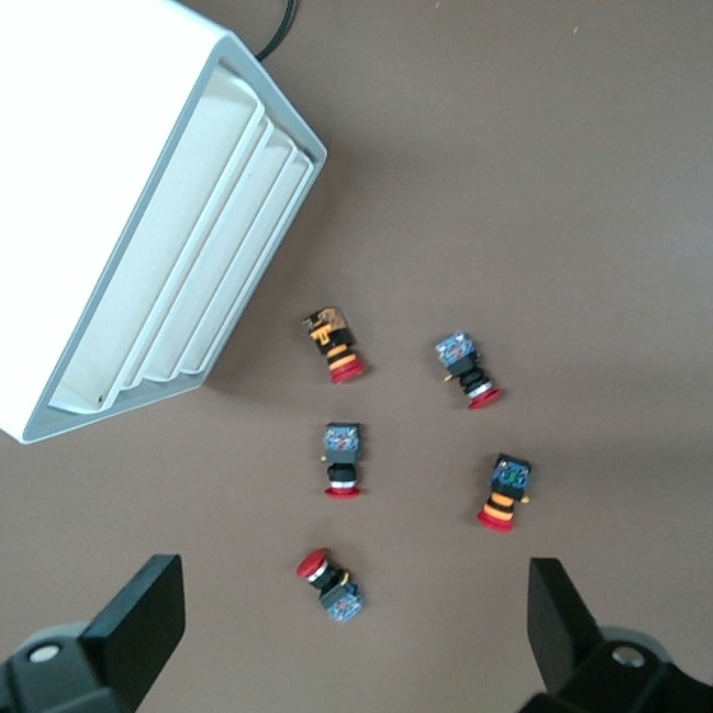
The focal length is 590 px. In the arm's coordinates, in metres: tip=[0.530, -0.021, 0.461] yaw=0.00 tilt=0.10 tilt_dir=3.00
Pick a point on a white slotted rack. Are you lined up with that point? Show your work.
White slotted rack: at (132, 258)
Going straight down, the gripper lands at: (425, 394)
Offset right in the picture ≈ -0.175 m
Offset up in the picture ≈ 0.121 m
Picture right, in the arm's axes = (cos(yaw), sin(yaw)) = (cos(0.00), sin(0.00)) = (1.000, 0.000)
Picture up, in the arm's axes = (-sin(yaw), cos(yaw)) = (0.000, 1.000)
Move = offset right × picture right + offset up × picture up = -0.175 × (1.000, 0.000) + 0.121 × (0.000, 1.000) = (-0.175, 0.121) m
New position = tip + move = (0.530, -0.021) + (-0.175, 0.121) = (0.355, 0.100) m
Length of the move = √((-0.175)² + 0.121²) = 0.213 m
Lined up (within 0.02 m)? 0.213 ≥ 0.02, so no
